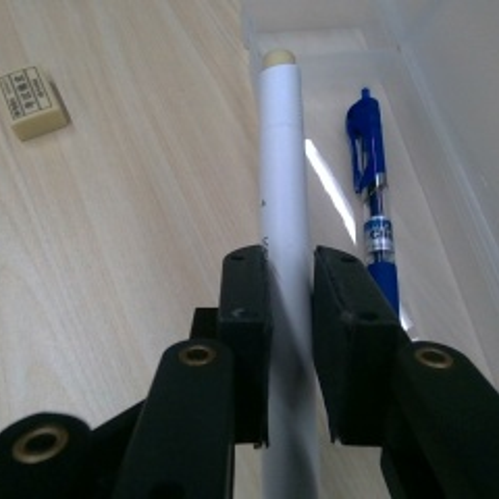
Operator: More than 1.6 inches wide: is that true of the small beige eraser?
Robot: no
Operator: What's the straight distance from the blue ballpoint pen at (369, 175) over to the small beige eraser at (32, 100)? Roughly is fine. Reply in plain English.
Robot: The distance of the blue ballpoint pen from the small beige eraser is about 6 inches.
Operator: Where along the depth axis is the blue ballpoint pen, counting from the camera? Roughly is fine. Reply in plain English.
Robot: From the viewpoint of this photo, the blue ballpoint pen is 8 inches away.
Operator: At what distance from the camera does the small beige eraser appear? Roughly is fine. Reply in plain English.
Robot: In this image, the depth of the small beige eraser is roughly 8 inches.
